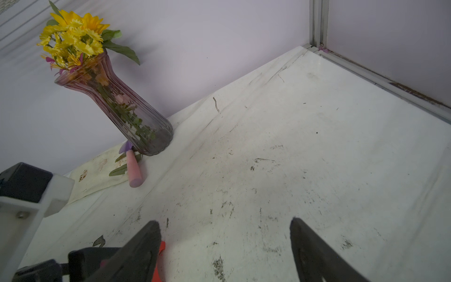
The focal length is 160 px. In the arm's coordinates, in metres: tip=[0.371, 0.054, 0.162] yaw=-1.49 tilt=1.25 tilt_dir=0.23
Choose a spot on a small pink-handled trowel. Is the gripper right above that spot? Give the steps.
Small pink-handled trowel: at (135, 178)
Spot straight below the gripper: (271, 261)
Gap right in the picture ≈ -0.254 m
Gap up in the picture ≈ 0.145 m
Picture right, in the arm's axes = (cos(yaw), sin(yaw)) = (cos(-1.49), sin(-1.49)) = (0.081, -0.997)
Picture up, in the arm's axes = (-sin(yaw), cos(yaw)) = (0.997, 0.081)
Move = gap right × picture right + gap up × picture up = -0.254 × (0.081, -0.997) + 0.145 × (0.997, 0.081) = (0.124, 0.265) m
New position = tip + move = (0.371, 0.054) + (0.124, 0.265) = (0.495, 0.319) m
Length of the move = √(0.124² + 0.265²) = 0.293 m
Lined up (within 0.02 m)? 0.293 ≥ 0.02, so no
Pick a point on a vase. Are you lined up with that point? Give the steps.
Vase: at (141, 123)
Spot straight below the gripper: (271, 261)
Gap right in the picture ≈ -0.215 m
Gap up in the picture ≈ 0.231 m
Picture right, in the arm's axes = (cos(yaw), sin(yaw)) = (cos(-1.49), sin(-1.49)) = (0.081, -0.997)
Picture up, in the arm's axes = (-sin(yaw), cos(yaw)) = (0.997, 0.081)
Move = gap right × picture right + gap up × picture up = -0.215 × (0.081, -0.997) + 0.231 × (0.997, 0.081) = (0.213, 0.233) m
New position = tip + move = (0.371, 0.054) + (0.213, 0.233) = (0.584, 0.287) m
Length of the move = √(0.213² + 0.233²) = 0.316 m
Lined up (within 0.02 m)? 0.316 ≥ 0.02, so no
